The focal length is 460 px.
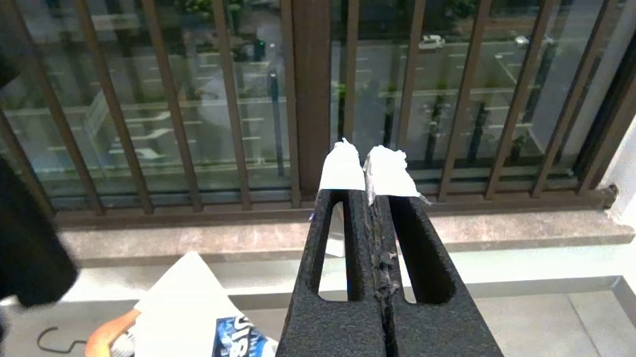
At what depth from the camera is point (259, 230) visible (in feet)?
3.890

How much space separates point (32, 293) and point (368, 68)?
708 millimetres

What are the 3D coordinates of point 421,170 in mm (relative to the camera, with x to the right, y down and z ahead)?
(262, -21, 1155)

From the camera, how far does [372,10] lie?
86.5 cm

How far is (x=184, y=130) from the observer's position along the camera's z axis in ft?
3.391

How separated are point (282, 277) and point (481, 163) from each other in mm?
609

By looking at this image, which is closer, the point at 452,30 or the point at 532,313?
the point at 452,30

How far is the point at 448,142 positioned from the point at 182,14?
0.642m

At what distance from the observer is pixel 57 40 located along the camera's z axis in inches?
34.78

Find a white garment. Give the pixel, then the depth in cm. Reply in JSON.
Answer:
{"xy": [188, 346], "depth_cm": 88.9}

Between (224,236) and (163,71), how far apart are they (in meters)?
0.442

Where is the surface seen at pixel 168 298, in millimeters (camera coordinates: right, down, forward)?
(-308, 247, 949)

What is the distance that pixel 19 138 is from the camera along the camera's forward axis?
3.385 feet

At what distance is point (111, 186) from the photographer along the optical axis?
1.149 meters

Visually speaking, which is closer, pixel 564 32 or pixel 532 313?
pixel 564 32

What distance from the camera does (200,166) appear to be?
3.679ft

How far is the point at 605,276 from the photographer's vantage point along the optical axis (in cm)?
130.1
